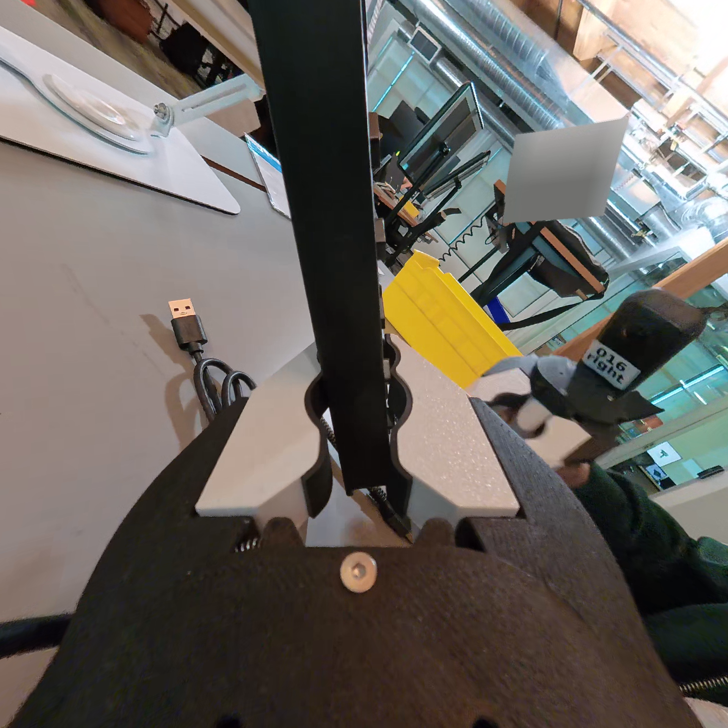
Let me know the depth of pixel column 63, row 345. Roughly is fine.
Approximately 14 cm.
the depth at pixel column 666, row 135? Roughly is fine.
Somewhere near 324 cm.
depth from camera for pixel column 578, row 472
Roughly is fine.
That's 26 cm.
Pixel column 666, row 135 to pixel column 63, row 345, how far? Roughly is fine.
Looks like 516 cm.
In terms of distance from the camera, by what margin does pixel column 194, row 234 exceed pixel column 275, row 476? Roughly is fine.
Around 19 cm deeper.
